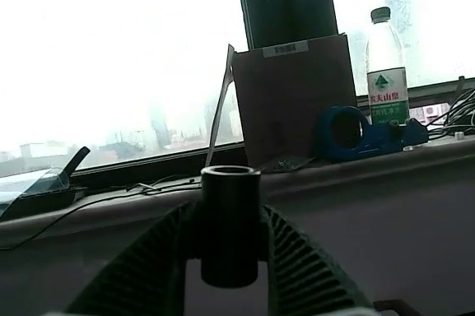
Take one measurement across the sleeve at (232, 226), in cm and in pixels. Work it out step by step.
Physical size ~ 2.3 cm
Endpoints: (195, 225), (261, 228)
Size in pixels = sqrt((261 - 195)**2 + (228 - 225)**2) = 66 px
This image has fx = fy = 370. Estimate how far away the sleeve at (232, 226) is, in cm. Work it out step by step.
Depth = focal length * physical size / size in pixels = 370 * 2.3 / 66 = 12.9 cm
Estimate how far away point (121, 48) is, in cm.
79.0
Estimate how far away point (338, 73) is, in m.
0.578
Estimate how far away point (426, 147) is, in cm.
56.3
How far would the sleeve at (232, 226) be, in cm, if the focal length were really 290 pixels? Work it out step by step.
Depth = focal length * physical size / size in pixels = 290 * 2.3 / 66 = 10.1 cm
